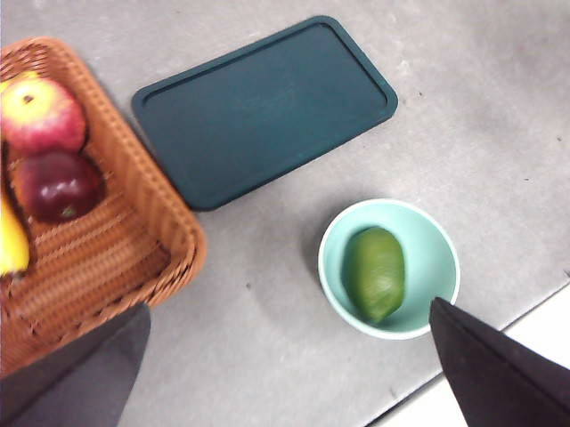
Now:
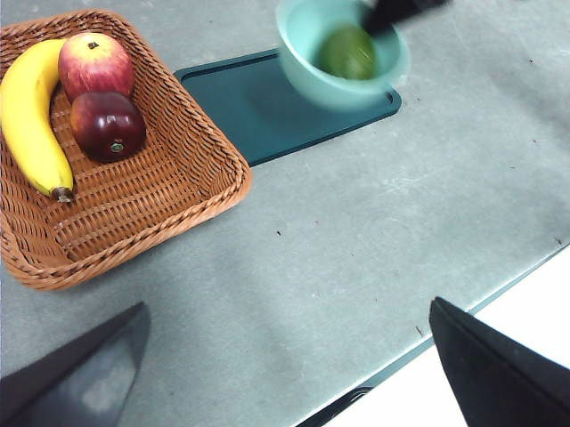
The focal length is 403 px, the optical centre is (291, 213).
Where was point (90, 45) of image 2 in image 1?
[25, 99]
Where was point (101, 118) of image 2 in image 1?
[44, 189]
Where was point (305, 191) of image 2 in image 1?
[278, 232]
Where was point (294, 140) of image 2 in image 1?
[268, 169]
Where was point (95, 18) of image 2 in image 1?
[36, 48]
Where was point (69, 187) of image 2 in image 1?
[23, 266]
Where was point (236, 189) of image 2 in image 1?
[187, 267]
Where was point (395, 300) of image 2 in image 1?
[370, 359]
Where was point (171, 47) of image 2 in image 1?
[133, 55]
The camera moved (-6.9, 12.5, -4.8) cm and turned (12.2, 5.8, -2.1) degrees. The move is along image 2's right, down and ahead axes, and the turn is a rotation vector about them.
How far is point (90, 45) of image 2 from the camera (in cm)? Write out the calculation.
Match in image 1: (25, 99)
Lens distortion: small
Corrected for the turn = (25, 99) rotated by (-12.2, -5.8, 2.1) degrees = (-22, 172)
Parallax in y = 172 - 45 = 127 px
Pixels from centre = 172 - 213 = -41 px
Depth = (focal length * move down - pixels from centre * move ahead) / parallax = (403 * 12.5 - (-41) * (-4.8)) / 127 = (5037.5 - 196.8) / 127 = 4840.7 / 127 = 38.1 cm
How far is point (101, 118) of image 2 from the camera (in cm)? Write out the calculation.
Match in image 1: (44, 189)
Lens distortion: small
Corrected for the turn = (44, 189) rotated by (-12.2, -5.8, 2.1) degrees = (-19, 266)
Parallax in y = 266 - 118 = 148 px
Pixels from centre = 266 - 213 = 53 px
Depth = (focal length * move down - pixels from centre * move ahead) / parallax = (403 * 12.5 - 53 * (-4.8)) / 148 = (5037.5 - (-254.4)) / 148 = 5291.9 / 148 = 35.8 cm
